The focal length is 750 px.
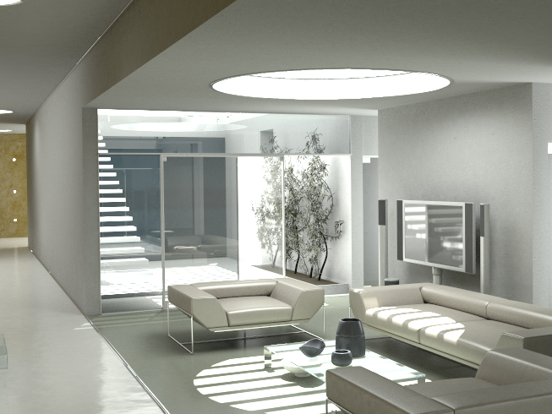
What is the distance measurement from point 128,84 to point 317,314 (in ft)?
13.0

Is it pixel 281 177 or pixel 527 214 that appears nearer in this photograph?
pixel 527 214

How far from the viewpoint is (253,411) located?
5.68 metres

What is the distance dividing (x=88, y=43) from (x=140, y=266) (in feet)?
10.2

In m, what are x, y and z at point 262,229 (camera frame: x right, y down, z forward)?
(-0.19, 0.32, 10.68)

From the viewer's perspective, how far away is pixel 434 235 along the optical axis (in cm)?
880

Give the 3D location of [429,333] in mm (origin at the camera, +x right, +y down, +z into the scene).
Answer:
(1346, 1111, 6573)

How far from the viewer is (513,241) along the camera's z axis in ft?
25.7

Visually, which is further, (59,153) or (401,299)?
(59,153)

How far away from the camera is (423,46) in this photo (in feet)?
17.7

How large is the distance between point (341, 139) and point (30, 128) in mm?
10479

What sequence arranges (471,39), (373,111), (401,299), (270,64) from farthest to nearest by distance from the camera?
1. (373,111)
2. (401,299)
3. (270,64)
4. (471,39)

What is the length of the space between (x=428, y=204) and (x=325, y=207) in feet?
10.9

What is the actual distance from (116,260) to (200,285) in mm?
2072

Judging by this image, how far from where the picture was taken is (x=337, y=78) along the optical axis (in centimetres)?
885

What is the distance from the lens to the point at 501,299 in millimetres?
7098

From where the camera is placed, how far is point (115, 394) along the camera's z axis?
6.18 metres

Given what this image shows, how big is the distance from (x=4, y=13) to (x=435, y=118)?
499 cm

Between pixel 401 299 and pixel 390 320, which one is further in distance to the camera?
pixel 401 299

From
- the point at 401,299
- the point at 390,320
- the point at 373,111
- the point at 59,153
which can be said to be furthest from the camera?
the point at 59,153

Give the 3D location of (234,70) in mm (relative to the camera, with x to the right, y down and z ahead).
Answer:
(-360, -1190, 6531)

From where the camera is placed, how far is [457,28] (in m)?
4.75

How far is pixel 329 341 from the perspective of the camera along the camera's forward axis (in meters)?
7.12
